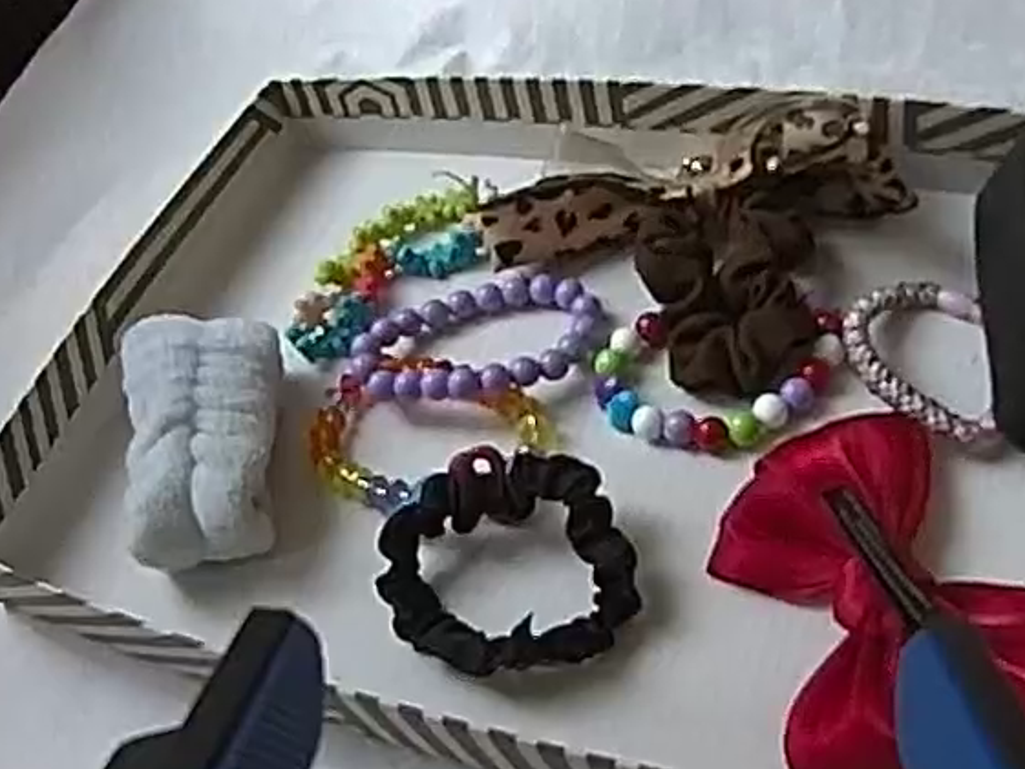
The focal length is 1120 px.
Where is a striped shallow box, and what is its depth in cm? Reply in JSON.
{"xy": [949, 132], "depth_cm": 34.7}
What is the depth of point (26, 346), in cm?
40.3
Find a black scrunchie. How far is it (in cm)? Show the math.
Location: (483, 486)
Endpoints: (379, 580), (624, 540)
Size in the image = √((624 - 379)² + (580 - 540)²) = 248 px
Physical size ≈ 6.7 cm
Distance = focal length · physical size / size in the image = 1120 · 6.7 / 248 = 30.3 cm
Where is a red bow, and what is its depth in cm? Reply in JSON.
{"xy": [777, 545], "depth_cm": 27.7}
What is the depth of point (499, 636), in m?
0.272
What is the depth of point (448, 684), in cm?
27.7
